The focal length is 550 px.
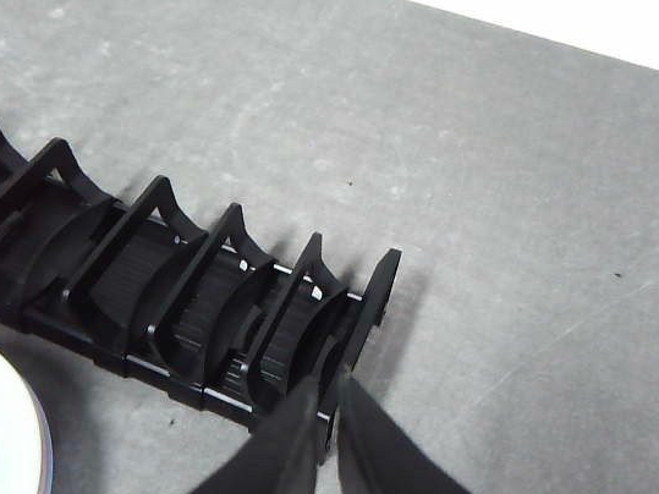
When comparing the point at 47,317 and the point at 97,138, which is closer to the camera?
the point at 47,317

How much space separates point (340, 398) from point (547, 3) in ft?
1.991

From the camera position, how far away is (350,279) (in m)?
0.418

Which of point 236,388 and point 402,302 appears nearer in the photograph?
point 236,388

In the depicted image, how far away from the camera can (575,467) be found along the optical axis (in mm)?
345

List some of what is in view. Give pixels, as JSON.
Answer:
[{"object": "black rack", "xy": [159, 289]}]

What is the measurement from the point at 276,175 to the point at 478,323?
0.207m

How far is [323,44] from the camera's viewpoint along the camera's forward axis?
0.586 metres

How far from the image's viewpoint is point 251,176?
1.548ft

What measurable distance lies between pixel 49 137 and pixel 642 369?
0.505 metres

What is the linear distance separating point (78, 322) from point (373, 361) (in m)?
0.190

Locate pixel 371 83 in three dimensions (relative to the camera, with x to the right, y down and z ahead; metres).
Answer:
(0.041, -0.162, 0.554)

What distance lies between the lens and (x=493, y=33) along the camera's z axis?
24.24 inches

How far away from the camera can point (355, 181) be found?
47.6 centimetres

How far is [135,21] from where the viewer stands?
0.588 metres

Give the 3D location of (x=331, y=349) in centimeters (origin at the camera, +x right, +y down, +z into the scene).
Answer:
(0.2, 6.7, 35.9)

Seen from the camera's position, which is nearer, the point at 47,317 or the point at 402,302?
the point at 47,317

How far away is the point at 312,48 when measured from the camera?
0.580 m
